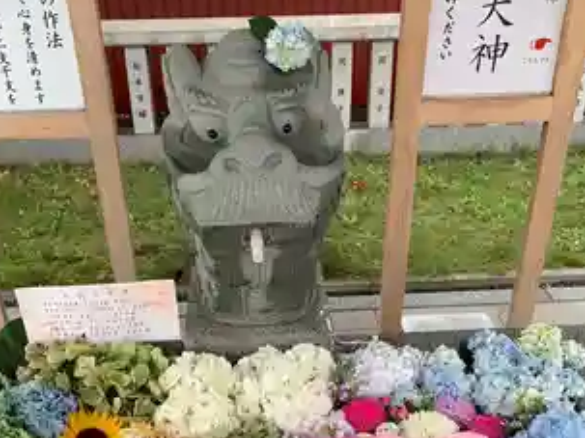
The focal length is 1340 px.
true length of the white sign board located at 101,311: 0.27 metres.
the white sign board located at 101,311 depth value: 2.30 metres.
